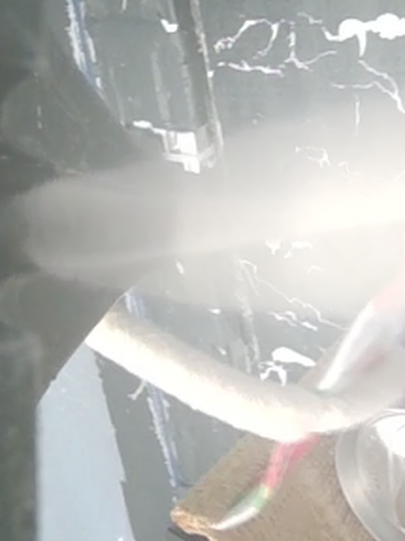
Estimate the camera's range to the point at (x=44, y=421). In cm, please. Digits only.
61.0
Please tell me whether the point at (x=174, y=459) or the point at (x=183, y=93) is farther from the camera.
point at (x=174, y=459)
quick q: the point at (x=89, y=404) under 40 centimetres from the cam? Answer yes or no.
No.
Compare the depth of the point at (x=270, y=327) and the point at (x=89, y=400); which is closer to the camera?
point at (x=270, y=327)
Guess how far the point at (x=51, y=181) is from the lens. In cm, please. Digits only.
8.2
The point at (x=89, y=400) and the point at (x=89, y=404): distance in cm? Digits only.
0.5
